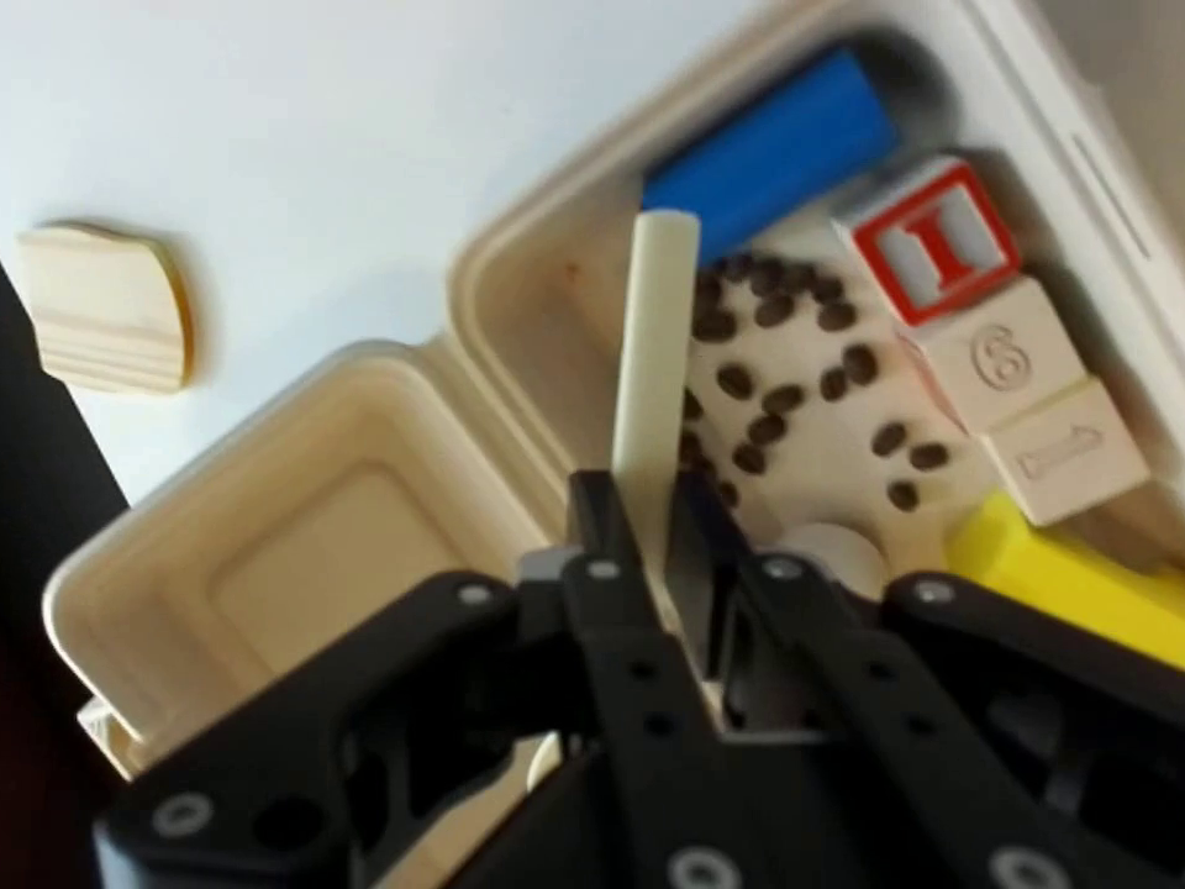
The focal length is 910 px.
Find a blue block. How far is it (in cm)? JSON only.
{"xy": [768, 156], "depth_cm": 22.5}
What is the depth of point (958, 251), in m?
0.222
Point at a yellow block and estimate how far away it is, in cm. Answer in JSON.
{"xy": [1090, 582], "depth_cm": 24.6}
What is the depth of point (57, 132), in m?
0.315
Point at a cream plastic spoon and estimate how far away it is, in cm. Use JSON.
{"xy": [659, 322], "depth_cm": 16.1}
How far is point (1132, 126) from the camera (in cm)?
22.7
